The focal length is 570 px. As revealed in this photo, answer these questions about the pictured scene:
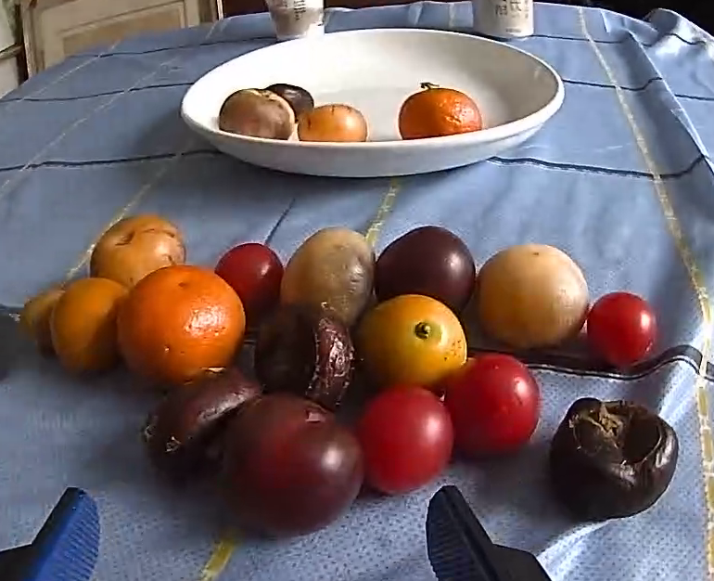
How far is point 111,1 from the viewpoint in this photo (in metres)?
1.339

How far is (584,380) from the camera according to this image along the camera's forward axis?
0.655 feet

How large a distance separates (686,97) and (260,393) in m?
0.457

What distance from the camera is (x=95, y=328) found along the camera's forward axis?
0.203 meters

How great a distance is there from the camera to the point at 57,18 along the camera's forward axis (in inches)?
54.06

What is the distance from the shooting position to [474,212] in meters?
0.293

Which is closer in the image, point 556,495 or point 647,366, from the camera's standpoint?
point 556,495

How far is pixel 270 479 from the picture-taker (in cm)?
14.1

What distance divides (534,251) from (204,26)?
681 mm

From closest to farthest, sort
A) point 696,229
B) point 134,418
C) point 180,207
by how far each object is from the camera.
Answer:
point 134,418
point 696,229
point 180,207

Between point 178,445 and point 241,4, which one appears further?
point 241,4

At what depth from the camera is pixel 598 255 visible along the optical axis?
0.259 meters

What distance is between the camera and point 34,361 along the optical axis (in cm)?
22.5

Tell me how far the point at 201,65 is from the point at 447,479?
1.778 feet

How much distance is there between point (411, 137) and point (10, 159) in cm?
36.5

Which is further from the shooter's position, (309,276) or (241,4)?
(241,4)

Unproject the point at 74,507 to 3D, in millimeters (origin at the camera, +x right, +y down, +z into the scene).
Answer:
(-52, 40, 92)

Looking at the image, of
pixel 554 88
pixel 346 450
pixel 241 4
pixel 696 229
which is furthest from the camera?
pixel 241 4

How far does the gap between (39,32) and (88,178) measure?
1444 mm

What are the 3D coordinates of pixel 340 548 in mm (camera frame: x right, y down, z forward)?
(-3, 73, 150)

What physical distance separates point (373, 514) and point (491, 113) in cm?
30.7

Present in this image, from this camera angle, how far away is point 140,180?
1.172ft

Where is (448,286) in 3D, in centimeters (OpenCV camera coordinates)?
(3.4, -0.2, 20.8)
